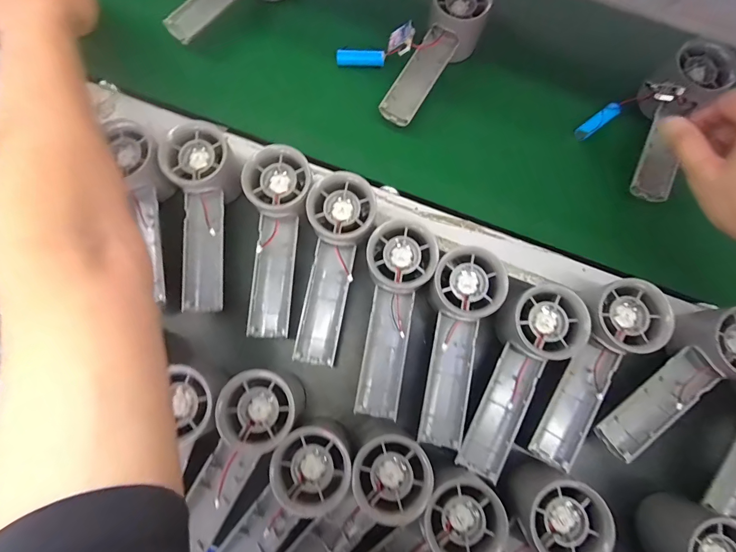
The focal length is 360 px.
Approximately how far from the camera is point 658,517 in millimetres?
281

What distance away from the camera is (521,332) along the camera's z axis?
0.285 metres

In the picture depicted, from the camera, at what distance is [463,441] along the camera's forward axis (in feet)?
0.939

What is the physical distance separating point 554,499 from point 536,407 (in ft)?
0.240

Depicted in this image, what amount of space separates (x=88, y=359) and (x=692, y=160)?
0.386 m

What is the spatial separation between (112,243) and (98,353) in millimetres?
72

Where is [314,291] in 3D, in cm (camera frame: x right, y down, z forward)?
(-4.6, 1.4, 31.7)

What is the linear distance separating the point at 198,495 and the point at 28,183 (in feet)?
0.783

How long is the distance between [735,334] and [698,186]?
12.8 cm

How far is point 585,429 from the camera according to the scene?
0.288m

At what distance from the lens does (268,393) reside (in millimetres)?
278

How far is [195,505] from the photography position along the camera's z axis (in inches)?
10.87

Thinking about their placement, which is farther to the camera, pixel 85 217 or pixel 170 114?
pixel 170 114

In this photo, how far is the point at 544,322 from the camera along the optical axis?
0.962 ft

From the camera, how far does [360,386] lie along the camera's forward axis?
0.298 m

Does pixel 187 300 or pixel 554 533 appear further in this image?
pixel 187 300

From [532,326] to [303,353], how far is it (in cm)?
18.9

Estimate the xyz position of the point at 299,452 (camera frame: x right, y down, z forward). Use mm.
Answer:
(-51, 132, 272)

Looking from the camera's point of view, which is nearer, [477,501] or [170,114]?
[477,501]

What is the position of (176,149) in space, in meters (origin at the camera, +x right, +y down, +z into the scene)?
(-0.166, -0.110, 0.315)

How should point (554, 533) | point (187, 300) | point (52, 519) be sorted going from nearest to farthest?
point (52, 519) → point (554, 533) → point (187, 300)

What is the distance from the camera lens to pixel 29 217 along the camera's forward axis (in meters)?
0.177

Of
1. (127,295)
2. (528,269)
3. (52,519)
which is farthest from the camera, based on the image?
(528,269)
